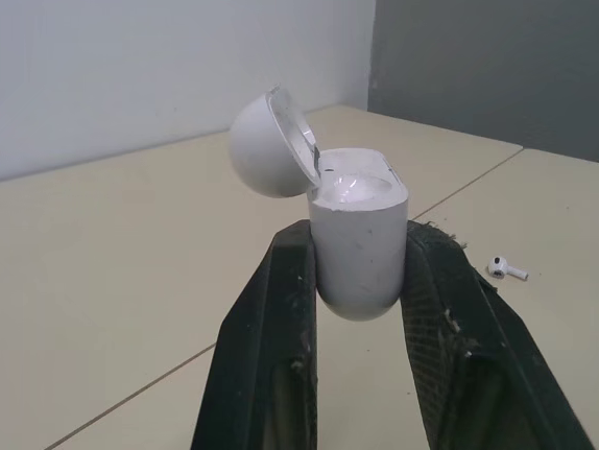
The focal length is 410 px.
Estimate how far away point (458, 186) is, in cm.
50.0
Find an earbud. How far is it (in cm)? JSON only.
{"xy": [497, 267], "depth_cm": 32.2}
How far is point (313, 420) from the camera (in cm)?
6.3
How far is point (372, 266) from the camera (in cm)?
7.9
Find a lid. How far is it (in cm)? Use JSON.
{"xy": [274, 152], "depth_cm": 7.6}
